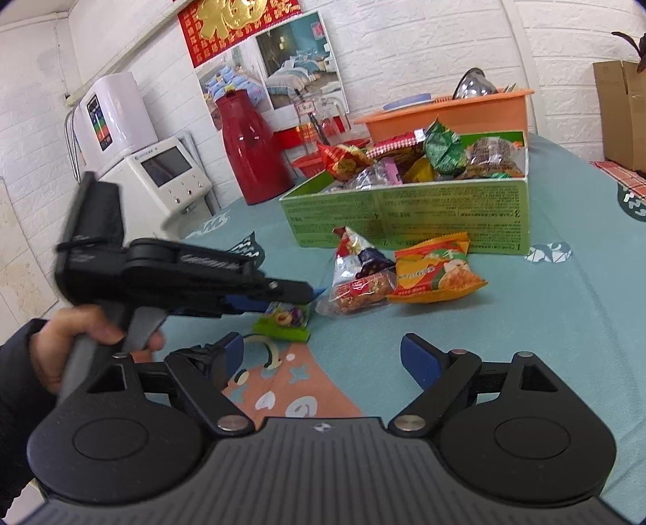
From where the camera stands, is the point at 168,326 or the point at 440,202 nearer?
the point at 440,202

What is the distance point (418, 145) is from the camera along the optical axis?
29.6 centimetres

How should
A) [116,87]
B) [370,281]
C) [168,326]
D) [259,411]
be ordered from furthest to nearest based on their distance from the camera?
[116,87], [168,326], [370,281], [259,411]

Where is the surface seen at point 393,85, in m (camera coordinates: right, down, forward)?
(0.164, -0.419, 0.611)

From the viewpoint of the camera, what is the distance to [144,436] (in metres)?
0.04

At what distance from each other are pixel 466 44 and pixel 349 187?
54.2cm

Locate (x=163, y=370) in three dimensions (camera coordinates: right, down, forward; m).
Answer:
(-0.048, 0.033, 0.078)

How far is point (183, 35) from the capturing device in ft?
2.11

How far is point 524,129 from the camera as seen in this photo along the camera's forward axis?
37.9 centimetres

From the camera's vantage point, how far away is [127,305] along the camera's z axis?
0.15 metres

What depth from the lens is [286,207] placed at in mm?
360

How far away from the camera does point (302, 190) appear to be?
389mm

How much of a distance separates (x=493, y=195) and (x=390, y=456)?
221 millimetres

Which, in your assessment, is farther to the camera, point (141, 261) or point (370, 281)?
point (370, 281)

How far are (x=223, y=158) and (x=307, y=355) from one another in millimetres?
798

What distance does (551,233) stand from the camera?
228mm

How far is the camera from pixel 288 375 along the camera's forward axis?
20.5cm

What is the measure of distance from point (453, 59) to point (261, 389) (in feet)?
2.40

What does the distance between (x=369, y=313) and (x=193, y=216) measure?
0.78 metres

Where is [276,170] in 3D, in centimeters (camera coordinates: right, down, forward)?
(-11.5, -22.7, 71.2)

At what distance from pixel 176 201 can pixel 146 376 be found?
0.80 meters

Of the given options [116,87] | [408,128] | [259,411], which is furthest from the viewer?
[116,87]

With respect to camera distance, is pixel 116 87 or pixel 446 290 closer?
pixel 446 290
